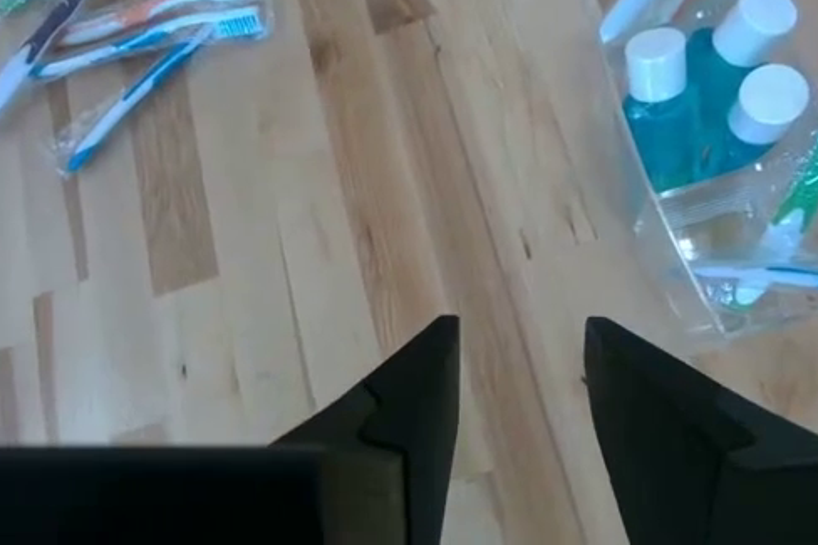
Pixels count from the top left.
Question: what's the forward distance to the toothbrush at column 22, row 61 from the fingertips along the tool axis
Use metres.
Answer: 0.290

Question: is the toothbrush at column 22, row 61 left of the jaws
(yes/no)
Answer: Yes

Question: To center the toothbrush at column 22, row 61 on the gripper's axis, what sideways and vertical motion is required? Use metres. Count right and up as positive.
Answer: [-0.316, 0.044]

